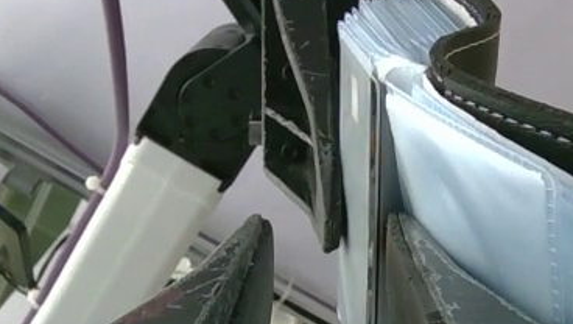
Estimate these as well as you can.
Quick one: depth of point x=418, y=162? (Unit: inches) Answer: That's 5.1 in.
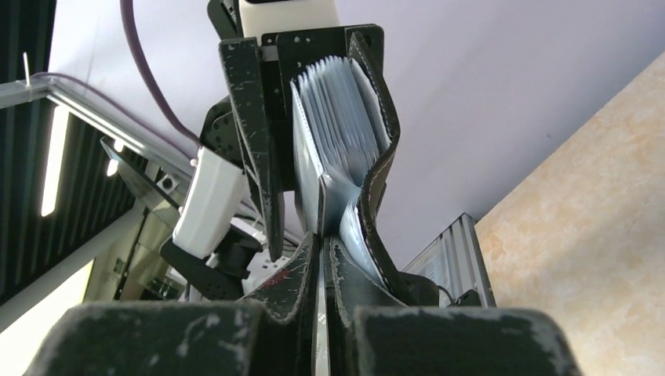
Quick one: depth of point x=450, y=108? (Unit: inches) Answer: That's 24.4 in.
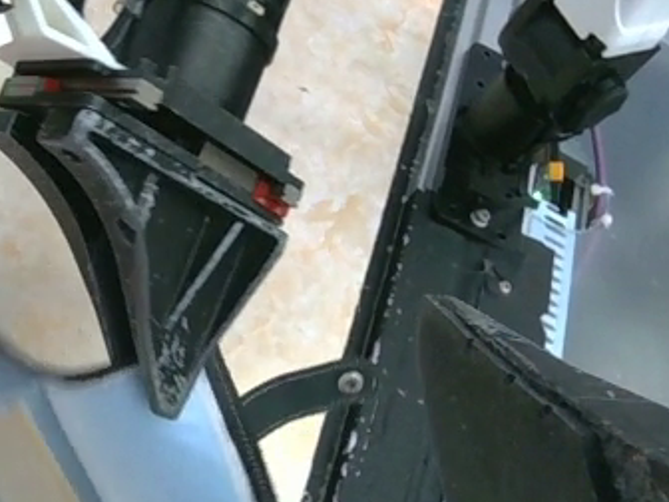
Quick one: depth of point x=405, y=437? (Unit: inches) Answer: That's 21.0 in.
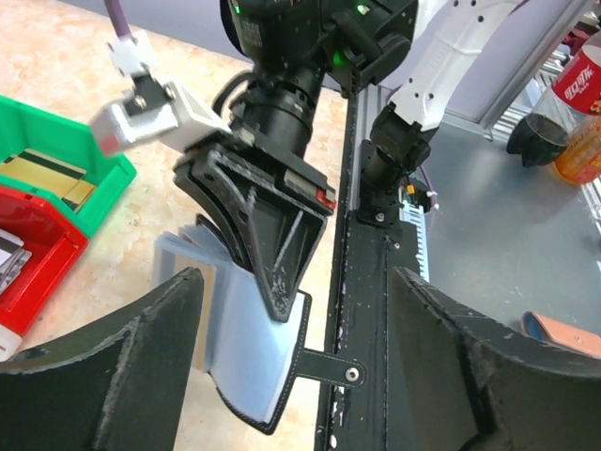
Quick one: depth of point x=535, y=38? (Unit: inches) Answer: That's 30.1 in.
